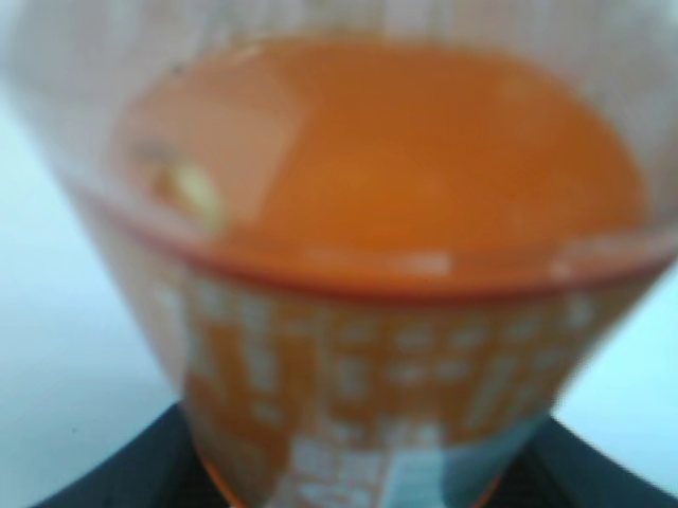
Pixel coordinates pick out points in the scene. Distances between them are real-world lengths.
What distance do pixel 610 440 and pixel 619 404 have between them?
0.01 m

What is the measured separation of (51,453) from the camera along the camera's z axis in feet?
0.58

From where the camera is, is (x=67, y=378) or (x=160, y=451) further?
(x=67, y=378)

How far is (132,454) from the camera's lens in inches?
3.10

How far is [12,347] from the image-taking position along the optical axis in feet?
0.64

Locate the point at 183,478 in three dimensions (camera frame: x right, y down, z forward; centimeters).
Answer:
(-2.2, 3.5, 7.5)

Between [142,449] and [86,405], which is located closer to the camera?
[142,449]

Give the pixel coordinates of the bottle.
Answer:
(381, 266)

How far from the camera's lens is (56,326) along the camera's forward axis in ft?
0.66

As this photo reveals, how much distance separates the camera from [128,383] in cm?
18.5

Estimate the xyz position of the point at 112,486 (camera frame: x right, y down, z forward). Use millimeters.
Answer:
(-30, 34, 71)

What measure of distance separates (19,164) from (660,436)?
11.82 inches

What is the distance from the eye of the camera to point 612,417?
0.563 ft

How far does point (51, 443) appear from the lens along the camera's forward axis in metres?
0.18

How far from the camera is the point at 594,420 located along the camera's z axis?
171 mm
